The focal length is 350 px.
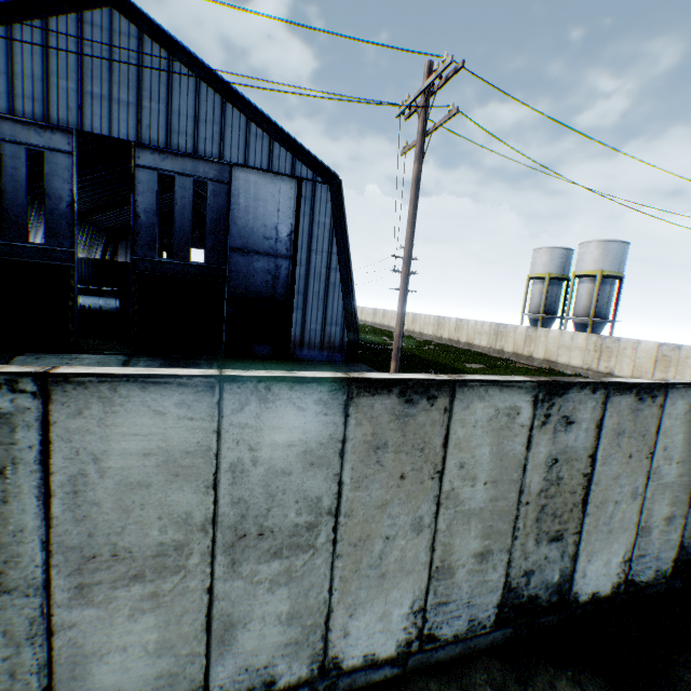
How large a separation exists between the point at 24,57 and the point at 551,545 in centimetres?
2526

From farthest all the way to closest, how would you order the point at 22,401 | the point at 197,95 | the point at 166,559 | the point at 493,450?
1. the point at 197,95
2. the point at 493,450
3. the point at 166,559
4. the point at 22,401

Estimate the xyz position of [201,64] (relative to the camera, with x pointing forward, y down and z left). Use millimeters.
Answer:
(17219, -14017, 7183)

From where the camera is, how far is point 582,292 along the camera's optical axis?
35.0 meters

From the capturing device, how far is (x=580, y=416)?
452cm

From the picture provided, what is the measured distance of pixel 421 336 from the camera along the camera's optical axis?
51.6 m

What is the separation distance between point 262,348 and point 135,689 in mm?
17879

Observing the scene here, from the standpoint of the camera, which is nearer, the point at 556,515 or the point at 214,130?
the point at 556,515

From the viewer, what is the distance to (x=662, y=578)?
575 centimetres

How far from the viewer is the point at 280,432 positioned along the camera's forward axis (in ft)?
10.6

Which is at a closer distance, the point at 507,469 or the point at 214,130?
the point at 507,469

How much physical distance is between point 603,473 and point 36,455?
6.43 m

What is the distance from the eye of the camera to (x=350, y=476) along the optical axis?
11.6 feet

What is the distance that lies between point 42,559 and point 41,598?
342 millimetres

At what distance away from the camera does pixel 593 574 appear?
5.12 m

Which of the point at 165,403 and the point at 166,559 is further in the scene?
the point at 166,559

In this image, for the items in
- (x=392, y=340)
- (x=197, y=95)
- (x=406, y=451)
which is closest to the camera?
(x=406, y=451)

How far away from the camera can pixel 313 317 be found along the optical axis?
21266 millimetres

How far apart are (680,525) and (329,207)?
19693 mm

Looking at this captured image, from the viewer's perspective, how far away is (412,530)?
390cm

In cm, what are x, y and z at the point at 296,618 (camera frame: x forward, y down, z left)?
(358, 282, 51)

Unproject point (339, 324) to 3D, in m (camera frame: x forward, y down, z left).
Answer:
(21.88, -1.33, 0.38)

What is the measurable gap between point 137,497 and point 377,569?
102 inches
